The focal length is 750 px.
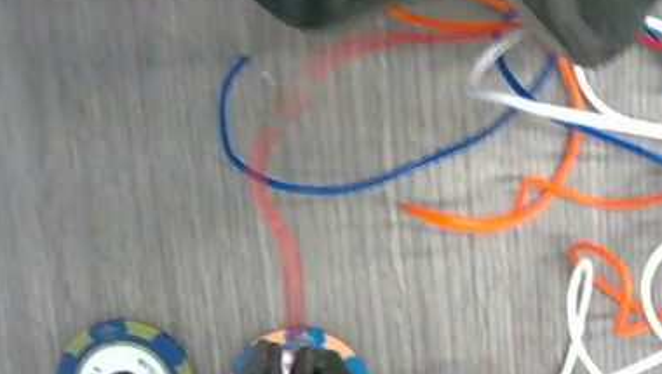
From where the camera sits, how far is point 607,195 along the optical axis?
20.1 cm

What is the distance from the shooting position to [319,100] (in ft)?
0.662

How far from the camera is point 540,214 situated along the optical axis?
202 millimetres

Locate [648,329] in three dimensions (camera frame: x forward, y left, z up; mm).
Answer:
(203, -86, -39)

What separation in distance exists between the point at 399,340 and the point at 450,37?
0.082 metres

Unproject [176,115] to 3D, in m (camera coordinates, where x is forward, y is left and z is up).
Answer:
(0.203, 0.041, 0.019)

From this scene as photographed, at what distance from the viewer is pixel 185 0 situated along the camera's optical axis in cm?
20.1

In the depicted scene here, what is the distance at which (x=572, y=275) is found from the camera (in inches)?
7.97

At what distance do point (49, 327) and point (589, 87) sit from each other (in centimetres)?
16.1

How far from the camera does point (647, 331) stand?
20.3 centimetres

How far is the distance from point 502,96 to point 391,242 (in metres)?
0.048

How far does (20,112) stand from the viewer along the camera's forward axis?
20.4cm

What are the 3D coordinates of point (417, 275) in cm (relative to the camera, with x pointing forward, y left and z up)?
(20.4, -2.3, -2.4)

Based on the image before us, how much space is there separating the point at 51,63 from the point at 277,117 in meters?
0.062

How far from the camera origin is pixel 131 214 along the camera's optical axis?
205 mm

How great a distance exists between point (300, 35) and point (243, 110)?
0.96 inches

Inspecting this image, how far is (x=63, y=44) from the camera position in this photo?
20.3 centimetres

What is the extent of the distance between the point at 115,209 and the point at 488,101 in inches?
4.09
